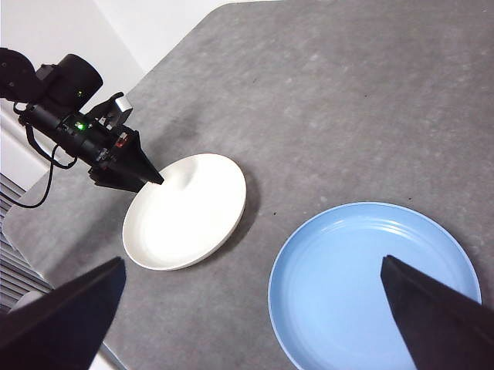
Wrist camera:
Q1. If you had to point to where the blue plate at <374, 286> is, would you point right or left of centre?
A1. right

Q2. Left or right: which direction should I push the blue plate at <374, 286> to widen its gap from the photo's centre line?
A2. right

